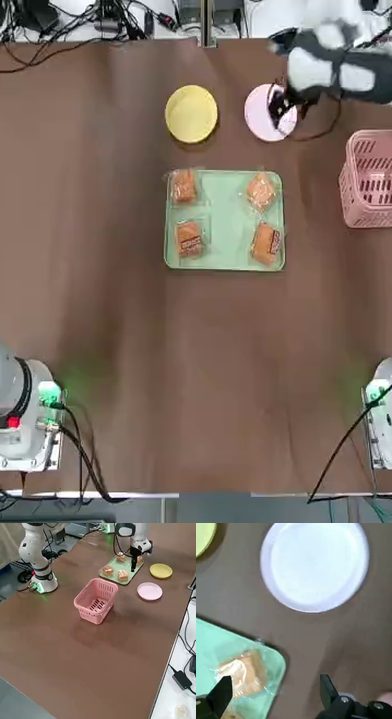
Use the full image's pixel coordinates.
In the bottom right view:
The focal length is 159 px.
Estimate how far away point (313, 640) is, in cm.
31.4
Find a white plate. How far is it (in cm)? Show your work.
Location: (314, 564)
Edges: (260, 567), (368, 567)
Span in the image = 368 - 260 = 108 px
Physical span ≈ 19.1 cm
Distance = focal length * physical span / span in the image = 159 * 19.1 / 108 = 28.1 cm
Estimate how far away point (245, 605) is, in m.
0.32
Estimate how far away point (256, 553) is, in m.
0.30
